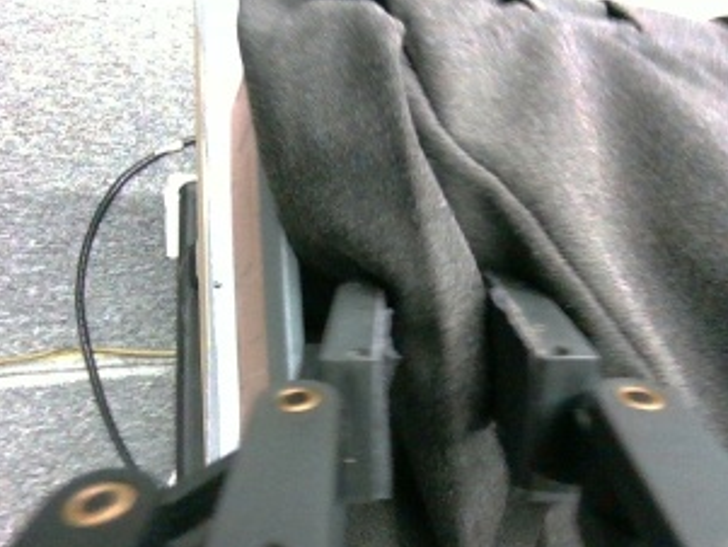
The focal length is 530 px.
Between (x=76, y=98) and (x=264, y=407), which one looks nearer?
(x=264, y=407)

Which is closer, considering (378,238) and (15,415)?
(378,238)

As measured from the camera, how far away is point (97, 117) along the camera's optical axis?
0.847 metres

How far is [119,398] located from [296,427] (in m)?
0.789

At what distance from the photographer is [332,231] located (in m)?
0.102

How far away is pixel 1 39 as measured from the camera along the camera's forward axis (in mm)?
814

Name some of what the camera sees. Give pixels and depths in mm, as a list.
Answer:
- garment (605, 206): 115 mm

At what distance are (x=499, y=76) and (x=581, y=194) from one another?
3.8cm

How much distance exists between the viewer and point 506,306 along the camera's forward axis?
0.299 feet

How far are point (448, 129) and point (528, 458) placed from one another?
6.7 centimetres

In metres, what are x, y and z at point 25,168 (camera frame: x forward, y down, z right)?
(0.785, -0.153, -0.490)

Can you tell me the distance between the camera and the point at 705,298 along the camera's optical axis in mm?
111

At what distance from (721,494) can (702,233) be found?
0.075 metres

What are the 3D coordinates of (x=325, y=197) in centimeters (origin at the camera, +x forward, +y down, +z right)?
(10.2, -1.5, -0.7)

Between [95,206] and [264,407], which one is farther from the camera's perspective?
[95,206]

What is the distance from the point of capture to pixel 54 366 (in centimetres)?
74.0

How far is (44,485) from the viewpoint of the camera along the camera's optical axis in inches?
27.73

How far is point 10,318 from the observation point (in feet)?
2.405
